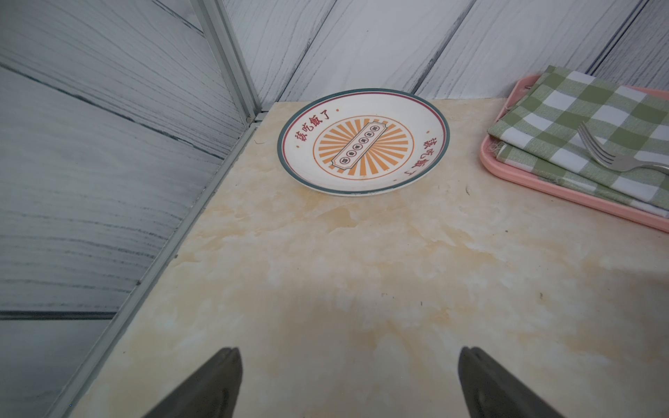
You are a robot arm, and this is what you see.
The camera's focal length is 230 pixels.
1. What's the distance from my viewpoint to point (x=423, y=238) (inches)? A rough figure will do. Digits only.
8
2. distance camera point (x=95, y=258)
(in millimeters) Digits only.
228
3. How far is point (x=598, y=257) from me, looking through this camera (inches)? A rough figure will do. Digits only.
7
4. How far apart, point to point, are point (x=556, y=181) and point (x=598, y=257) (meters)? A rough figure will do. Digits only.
0.07
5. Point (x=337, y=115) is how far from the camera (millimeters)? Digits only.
322
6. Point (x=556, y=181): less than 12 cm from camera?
No
